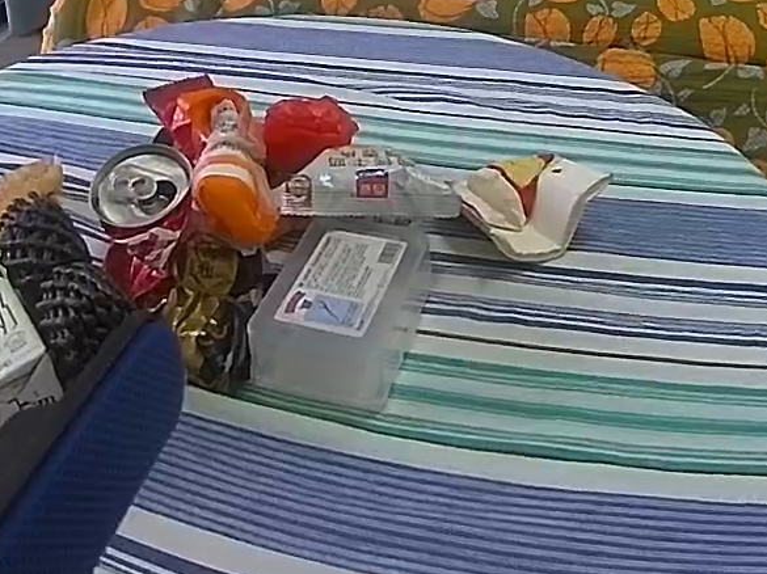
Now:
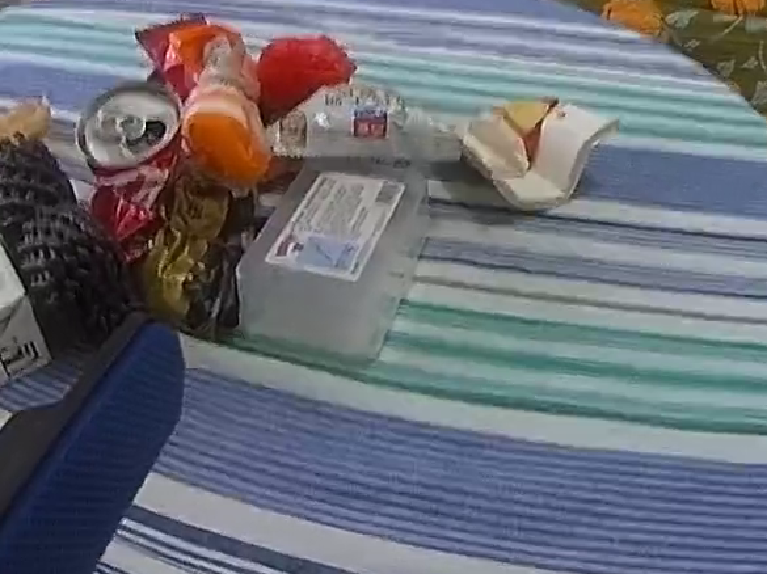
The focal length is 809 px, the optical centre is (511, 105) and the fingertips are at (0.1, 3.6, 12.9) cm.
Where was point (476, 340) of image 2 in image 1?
[478, 390]
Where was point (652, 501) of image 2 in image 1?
[648, 540]
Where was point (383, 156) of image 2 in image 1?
[385, 215]
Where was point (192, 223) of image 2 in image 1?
[203, 282]
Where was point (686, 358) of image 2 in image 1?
[680, 403]
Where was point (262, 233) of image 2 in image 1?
[271, 291]
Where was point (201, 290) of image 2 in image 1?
[214, 345]
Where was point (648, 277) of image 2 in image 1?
[642, 326]
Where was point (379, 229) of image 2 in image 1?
[383, 287]
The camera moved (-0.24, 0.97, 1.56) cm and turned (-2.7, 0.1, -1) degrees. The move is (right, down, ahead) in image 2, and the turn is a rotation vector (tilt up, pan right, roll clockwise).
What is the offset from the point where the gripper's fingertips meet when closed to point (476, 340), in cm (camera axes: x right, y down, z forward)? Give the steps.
In image 1: (478, 390)
Lens distortion: small
Without the rotation = (478, 390) rotated by (2.7, -0.1, 1) degrees = (473, 347)
Parallax in y = 347 − 340 = 7 px, too small to triangulate
Depth ≈ 31.8 cm
Right of the camera ≈ -1.4 cm
Down from the camera ≈ 9.5 cm
From the fingertips = (right, down, depth) − fingertips = (-1.4, 9.5, 31.8) − (0.1, 3.6, 12.9) = (-1.5, 5.9, 18.9) cm
Between the fingers? no
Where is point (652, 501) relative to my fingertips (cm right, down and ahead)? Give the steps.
In image 1: (648, 540)
Lens distortion: too large to triangulate
Depth ≈ 25.3 cm
Right of the camera ≈ 4.9 cm
Down from the camera ≈ 13.7 cm
From the fingertips = (right, down, depth) − fingertips = (4.9, 13.7, 25.3) − (0.1, 3.6, 12.9) = (4.8, 10.1, 12.4) cm
Between the fingers? no
